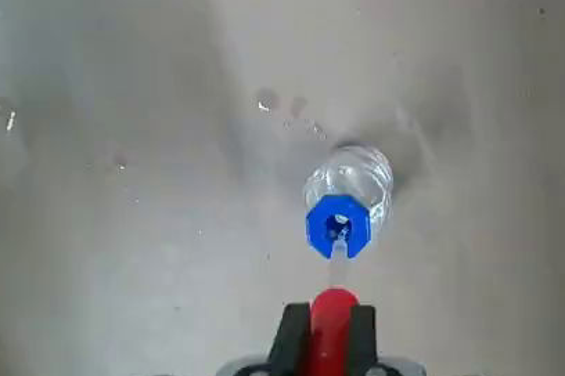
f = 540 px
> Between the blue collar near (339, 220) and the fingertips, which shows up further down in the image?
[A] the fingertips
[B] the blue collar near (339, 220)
[A]
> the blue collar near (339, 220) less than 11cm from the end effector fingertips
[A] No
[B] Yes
[A]
